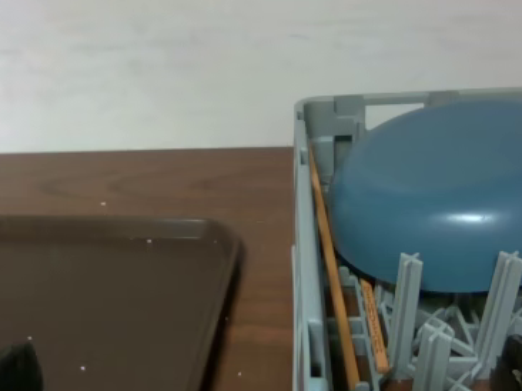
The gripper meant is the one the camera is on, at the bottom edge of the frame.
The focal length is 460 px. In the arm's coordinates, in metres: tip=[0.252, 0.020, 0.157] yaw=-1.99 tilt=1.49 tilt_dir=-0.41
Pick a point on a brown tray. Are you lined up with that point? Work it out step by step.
Brown tray: pixel (64, 298)
Going straight down, the gripper lands: below the image
Offset right in the image ≈ -0.174 m
Offset up in the image ≈ 0.225 m
Image right, in the arm's axes = (cos(yaw), sin(yaw)) = (cos(-1.99), sin(-1.99)) = (-0.407, -0.913)
Image up, in the arm's axes = (-sin(yaw), cos(yaw)) = (0.913, -0.407)
Move = offset right × image right + offset up × image up = -0.174 × (-0.407, -0.913) + 0.225 × (0.913, -0.407) = (0.276, 0.067) m
Goal = tip + move = (0.252, 0.020) + (0.276, 0.067) = (0.528, 0.087) m
Length of the move = √(0.276² + 0.067²) = 0.284 m
Lined up (within 0.02 m)? 0.284 ≥ 0.02, so no
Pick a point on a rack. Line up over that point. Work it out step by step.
Rack: pixel (310, 370)
Going straight down, the gripper lands: below the image
Offset right in the image ≈ 0.013 m
Offset up in the image ≈ 0.061 m
Image right, in the arm's axes = (cos(yaw), sin(yaw)) = (cos(-1.99), sin(-1.99)) = (-0.407, -0.913)
Image up, in the arm's axes = (-sin(yaw), cos(yaw)) = (0.913, -0.407)
Move = offset right × image right + offset up × image up = 0.013 × (-0.407, -0.913) + 0.061 × (0.913, -0.407) = (0.050, -0.037) m
Goal = tip + move = (0.252, 0.020) + (0.050, -0.037) = (0.302, -0.017) m
Length of the move = √(0.050² + (-0.037)²) = 0.062 m
Lined up to begin with (within 0.02 m)? 0.062 ≥ 0.02, so no
